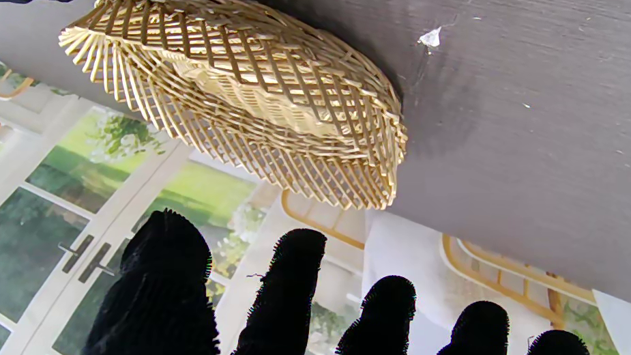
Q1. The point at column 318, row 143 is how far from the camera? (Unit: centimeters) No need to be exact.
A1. 39 centimeters

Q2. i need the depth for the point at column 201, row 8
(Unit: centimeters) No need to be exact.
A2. 26 centimeters

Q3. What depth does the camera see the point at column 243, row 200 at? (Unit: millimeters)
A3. 659 millimeters

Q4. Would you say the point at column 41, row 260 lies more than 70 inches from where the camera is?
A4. no

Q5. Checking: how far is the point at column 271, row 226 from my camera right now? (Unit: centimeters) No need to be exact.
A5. 63 centimeters

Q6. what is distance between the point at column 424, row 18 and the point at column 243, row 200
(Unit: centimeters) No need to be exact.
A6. 50 centimeters

